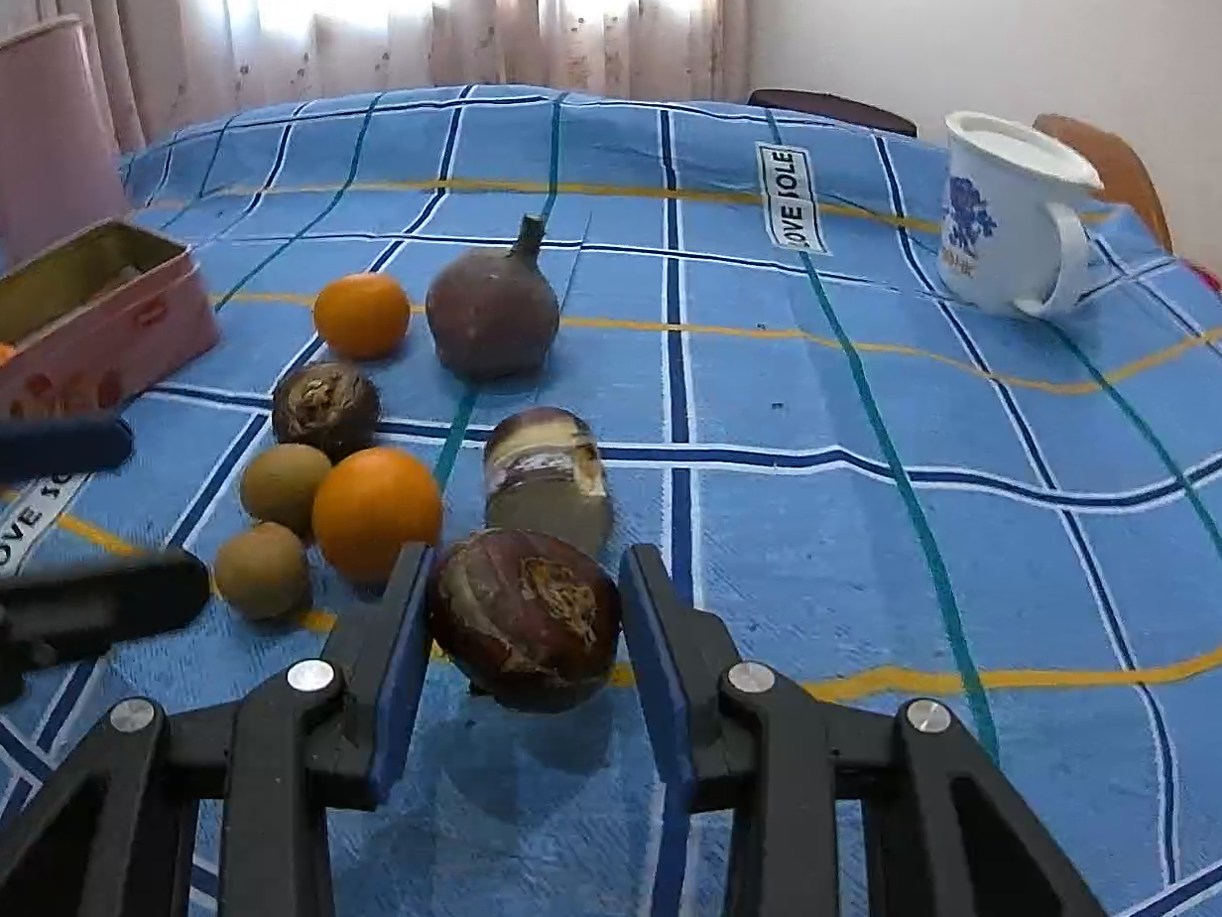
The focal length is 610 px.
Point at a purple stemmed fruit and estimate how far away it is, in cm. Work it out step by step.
Location: (494, 311)
Edges: (482, 249), (504, 379)
Apparent span = sqrt((504 - 482)^2 + (379 - 249)^2) = 132 px
Real span: about 4.8 cm
Distance = focal length * real span / apparent span = 610 * 4.8 / 132 = 22.2 cm
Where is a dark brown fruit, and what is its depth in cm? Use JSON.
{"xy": [526, 633], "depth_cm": 9.7}
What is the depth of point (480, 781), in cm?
11.1
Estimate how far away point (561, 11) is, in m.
1.43
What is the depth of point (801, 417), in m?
0.20
